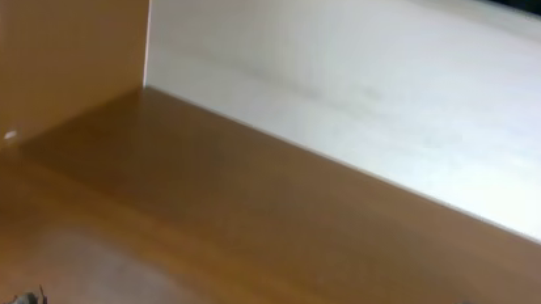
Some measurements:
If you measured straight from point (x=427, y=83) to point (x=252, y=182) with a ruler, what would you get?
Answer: 39.0 cm
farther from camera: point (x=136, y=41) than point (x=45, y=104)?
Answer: Yes
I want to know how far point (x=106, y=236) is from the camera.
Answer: 57.1 cm
